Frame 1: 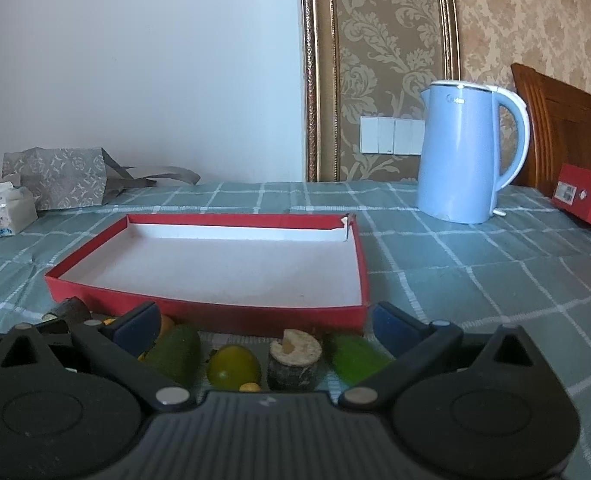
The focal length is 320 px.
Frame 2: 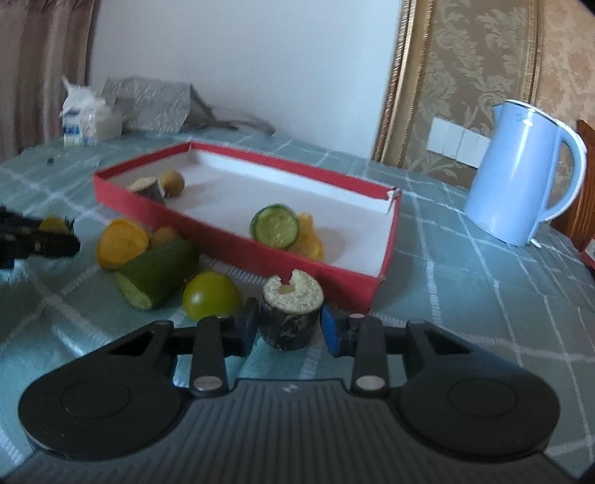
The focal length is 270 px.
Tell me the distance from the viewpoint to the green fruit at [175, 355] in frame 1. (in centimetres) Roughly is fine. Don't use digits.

twenty centimetres

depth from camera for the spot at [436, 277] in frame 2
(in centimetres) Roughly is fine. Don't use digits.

twenty-five centimetres

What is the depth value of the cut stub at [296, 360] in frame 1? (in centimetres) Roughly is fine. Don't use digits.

nineteen centimetres

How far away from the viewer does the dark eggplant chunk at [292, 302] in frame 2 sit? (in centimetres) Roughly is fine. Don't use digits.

thirteen centimetres

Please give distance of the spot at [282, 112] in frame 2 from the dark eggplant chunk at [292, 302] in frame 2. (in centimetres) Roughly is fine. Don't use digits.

seventy-six centimetres

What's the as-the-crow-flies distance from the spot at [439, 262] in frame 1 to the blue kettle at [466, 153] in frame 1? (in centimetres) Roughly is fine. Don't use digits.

twenty-two centimetres

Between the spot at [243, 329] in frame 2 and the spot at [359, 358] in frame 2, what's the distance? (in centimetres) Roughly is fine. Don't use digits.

four centimetres

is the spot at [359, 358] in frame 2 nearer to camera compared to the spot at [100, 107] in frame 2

yes

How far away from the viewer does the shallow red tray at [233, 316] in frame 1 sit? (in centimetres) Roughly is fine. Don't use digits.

twenty-four centimetres

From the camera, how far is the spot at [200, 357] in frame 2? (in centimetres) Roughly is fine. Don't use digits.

seven centimetres

